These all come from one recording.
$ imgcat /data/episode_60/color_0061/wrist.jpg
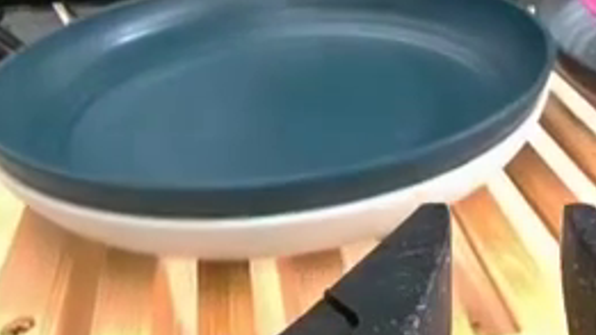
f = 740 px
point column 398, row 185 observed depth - 197 millimetres.
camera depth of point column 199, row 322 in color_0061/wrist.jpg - 208 millimetres.
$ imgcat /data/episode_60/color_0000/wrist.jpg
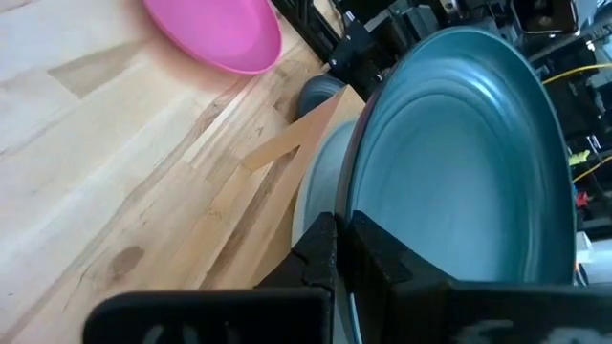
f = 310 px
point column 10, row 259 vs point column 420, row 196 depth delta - 51 millimetres.
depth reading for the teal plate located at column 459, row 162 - 170 millimetres.
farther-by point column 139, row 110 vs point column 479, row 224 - 119 millimetres.
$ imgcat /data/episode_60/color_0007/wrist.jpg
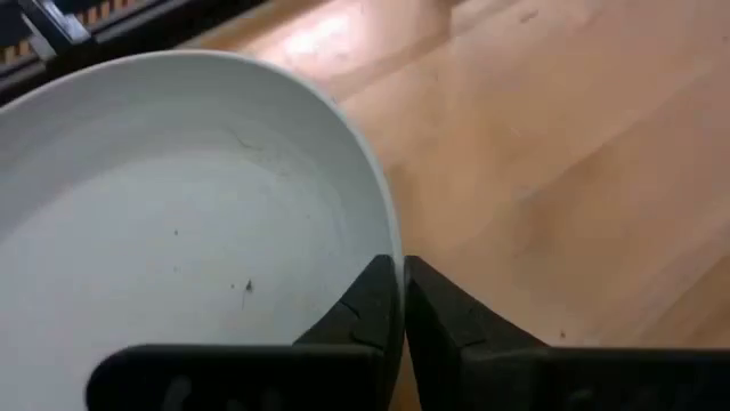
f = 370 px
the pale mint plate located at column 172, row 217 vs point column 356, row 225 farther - The pale mint plate located at column 172, row 217.
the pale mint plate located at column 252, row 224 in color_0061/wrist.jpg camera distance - 195 millimetres.
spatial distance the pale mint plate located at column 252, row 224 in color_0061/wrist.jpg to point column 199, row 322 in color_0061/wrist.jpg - 32 millimetres.
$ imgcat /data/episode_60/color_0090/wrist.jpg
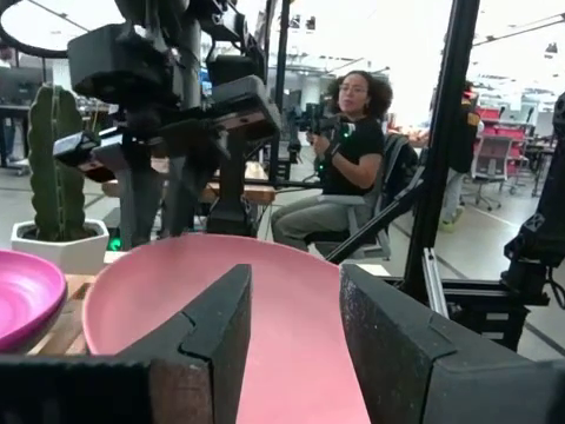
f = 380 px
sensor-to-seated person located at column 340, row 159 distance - 2065 millimetres.
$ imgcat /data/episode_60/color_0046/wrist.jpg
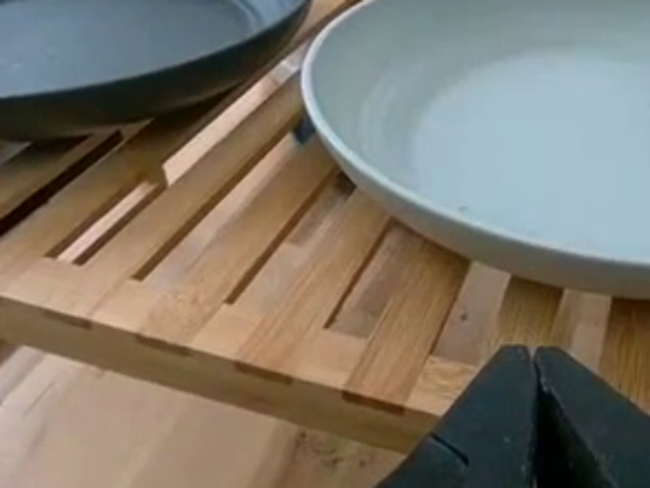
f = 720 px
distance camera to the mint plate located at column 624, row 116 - 236 millimetres.
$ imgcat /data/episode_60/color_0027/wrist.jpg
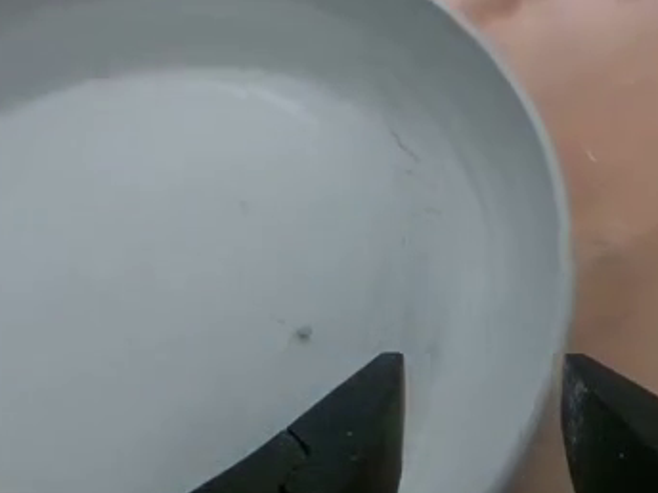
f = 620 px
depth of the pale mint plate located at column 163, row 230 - 168 millimetres.
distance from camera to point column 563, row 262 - 138 millimetres.
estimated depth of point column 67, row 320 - 158 millimetres.
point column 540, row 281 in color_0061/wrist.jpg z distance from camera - 206 millimetres.
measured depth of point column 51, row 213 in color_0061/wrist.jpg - 218 millimetres.
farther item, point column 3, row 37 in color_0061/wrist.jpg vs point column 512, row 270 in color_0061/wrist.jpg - Point column 3, row 37 in color_0061/wrist.jpg.
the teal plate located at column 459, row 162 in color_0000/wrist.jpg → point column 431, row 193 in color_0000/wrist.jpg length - 28 millimetres.
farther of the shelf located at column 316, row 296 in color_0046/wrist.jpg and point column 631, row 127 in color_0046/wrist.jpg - Point column 631, row 127 in color_0046/wrist.jpg.
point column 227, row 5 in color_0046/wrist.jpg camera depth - 317 millimetres.
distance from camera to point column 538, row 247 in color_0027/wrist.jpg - 142 millimetres.
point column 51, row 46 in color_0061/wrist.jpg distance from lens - 308 millimetres.
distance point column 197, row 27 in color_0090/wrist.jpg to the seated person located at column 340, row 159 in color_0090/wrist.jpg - 1766 millimetres.
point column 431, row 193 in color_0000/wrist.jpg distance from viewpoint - 159 millimetres.
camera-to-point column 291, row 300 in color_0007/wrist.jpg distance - 130 millimetres.
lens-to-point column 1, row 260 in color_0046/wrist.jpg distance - 208 millimetres.
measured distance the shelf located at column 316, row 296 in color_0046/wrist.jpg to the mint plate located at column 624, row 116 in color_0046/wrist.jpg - 130 millimetres.
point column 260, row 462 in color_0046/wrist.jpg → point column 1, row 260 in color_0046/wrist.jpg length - 183 millimetres.
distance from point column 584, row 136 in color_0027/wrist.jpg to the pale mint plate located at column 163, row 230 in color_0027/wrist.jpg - 119 millimetres.
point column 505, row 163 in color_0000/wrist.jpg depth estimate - 189 millimetres.
